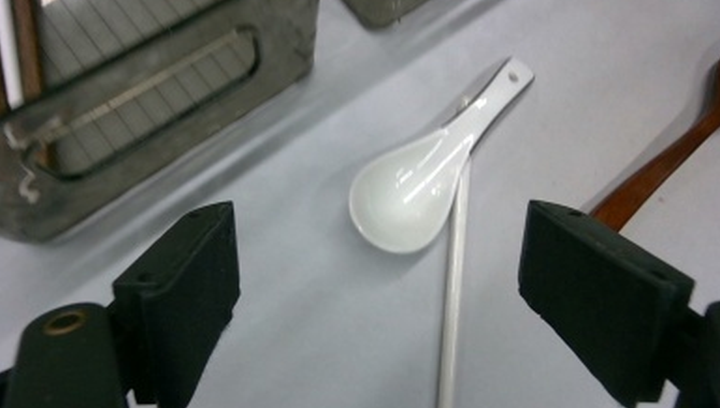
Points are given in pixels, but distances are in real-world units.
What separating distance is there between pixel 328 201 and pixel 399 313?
0.06 m

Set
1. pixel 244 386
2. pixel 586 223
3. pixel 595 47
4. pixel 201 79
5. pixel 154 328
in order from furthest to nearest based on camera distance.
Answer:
pixel 595 47 → pixel 201 79 → pixel 244 386 → pixel 586 223 → pixel 154 328

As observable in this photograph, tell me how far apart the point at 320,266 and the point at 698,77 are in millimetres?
240

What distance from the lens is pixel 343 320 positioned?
0.575 feet

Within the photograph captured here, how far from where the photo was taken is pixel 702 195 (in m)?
0.22

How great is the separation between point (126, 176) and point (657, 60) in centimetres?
28.4

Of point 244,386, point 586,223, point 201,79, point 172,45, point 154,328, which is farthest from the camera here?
point 201,79

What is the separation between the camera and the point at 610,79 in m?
0.23

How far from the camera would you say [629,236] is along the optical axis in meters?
0.20

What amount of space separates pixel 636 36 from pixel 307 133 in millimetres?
201

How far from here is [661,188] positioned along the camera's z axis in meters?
0.21

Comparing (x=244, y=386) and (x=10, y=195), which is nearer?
(x=10, y=195)

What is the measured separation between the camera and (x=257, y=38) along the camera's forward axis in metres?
0.14

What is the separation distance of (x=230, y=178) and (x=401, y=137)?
8.4 cm

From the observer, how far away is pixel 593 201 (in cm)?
20.7

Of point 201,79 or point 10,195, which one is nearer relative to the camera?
point 10,195

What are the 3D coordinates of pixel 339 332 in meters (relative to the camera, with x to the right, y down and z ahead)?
(-0.009, 0.055, 0.174)

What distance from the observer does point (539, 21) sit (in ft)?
0.76

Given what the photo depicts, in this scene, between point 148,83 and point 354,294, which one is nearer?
point 148,83

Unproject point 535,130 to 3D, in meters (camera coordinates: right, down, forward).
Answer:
(0.091, -0.038, 0.212)

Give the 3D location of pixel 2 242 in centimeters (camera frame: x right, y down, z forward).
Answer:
(-14.8, 1.6, 16.2)

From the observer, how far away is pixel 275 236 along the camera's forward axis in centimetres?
18.0

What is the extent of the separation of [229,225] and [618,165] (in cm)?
20.6
